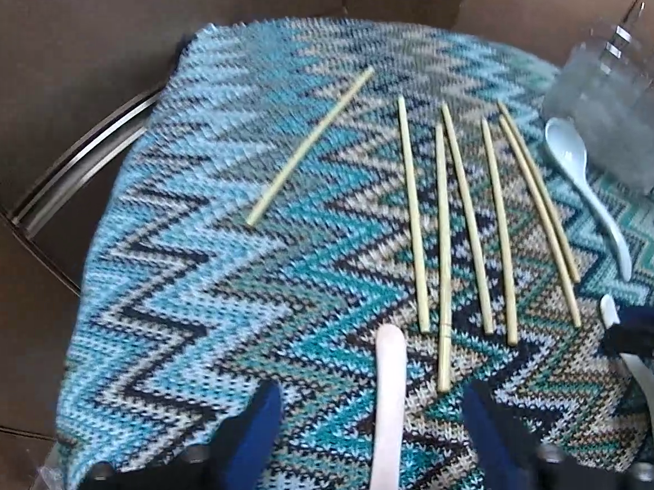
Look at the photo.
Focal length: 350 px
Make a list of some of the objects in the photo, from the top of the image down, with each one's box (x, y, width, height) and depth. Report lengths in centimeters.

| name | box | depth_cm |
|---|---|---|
| wooden chopstick | [245, 67, 130, 160] | 18.2 |
| wooden chopstick | [398, 96, 31, 237] | 18.9 |
| wooden chopstick | [441, 103, 53, 232] | 18.1 |
| wooden chopstick | [499, 116, 82, 212] | 20.6 |
| wooden chopstick | [481, 118, 37, 228] | 18.6 |
| wooden chopstick | [435, 123, 17, 270] | 15.8 |

